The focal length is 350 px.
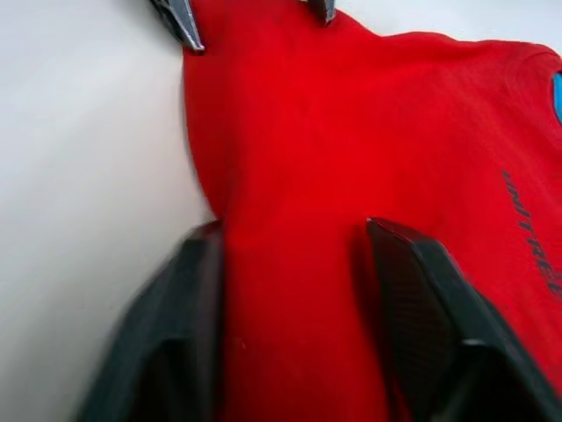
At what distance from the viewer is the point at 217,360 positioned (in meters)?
0.065

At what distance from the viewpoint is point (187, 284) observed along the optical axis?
0.211ft

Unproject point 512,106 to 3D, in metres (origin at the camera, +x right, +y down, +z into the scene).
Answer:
(0.119, -0.052, 0.176)

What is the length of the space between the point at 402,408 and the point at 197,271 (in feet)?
0.168

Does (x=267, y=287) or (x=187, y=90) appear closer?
(x=267, y=287)

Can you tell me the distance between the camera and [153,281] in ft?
0.218

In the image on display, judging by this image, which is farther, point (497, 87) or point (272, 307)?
point (497, 87)

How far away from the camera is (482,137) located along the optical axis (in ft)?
0.494

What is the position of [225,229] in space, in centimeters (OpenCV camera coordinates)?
(-1.4, 0.5, 8.5)

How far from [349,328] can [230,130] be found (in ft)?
0.212

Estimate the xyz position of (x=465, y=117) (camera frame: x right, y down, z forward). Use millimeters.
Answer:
(84, -41, 156)

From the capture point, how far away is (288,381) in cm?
7.1

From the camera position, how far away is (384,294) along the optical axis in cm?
8.2

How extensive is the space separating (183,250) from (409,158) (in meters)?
0.094

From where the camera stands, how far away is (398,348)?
74 millimetres

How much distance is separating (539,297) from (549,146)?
97 mm

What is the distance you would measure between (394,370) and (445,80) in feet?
0.473

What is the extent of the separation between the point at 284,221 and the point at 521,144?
0.443 feet

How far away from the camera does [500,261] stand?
4.26 inches

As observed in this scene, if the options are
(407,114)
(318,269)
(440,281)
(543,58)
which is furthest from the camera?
(543,58)

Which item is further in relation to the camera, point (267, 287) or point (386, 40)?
point (386, 40)

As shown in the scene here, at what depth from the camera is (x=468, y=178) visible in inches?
5.02

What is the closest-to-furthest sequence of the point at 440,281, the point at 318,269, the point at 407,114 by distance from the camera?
the point at 440,281, the point at 318,269, the point at 407,114
